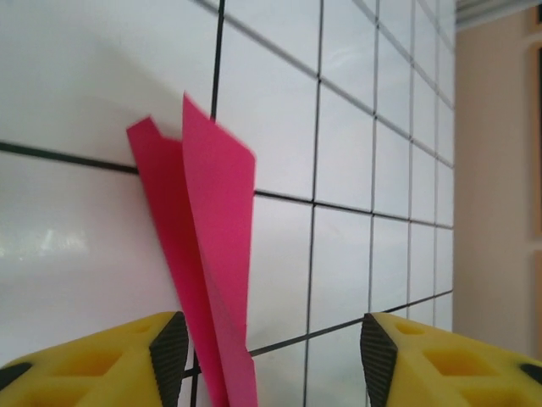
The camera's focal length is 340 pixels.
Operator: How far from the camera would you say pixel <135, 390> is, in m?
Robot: 0.064 m, roughly.
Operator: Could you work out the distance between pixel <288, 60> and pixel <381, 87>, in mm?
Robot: roughly 157 mm
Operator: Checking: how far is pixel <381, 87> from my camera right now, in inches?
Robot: It's 13.9 in away.
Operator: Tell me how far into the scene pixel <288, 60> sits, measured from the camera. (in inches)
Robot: 9.4 in, roughly.
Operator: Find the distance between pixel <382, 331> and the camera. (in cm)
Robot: Estimated at 7.9 cm.
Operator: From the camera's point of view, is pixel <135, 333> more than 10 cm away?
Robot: nope
